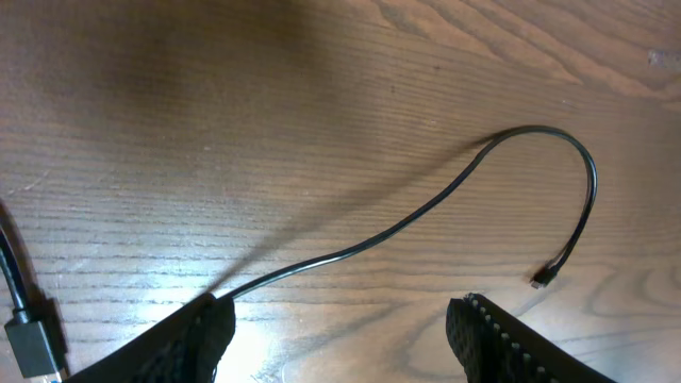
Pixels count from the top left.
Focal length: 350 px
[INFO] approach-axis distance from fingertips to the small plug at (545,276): 17.3 centimeters
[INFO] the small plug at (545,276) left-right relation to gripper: right
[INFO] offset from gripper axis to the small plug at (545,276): right 18.2 centimeters / down 13.1 centimeters
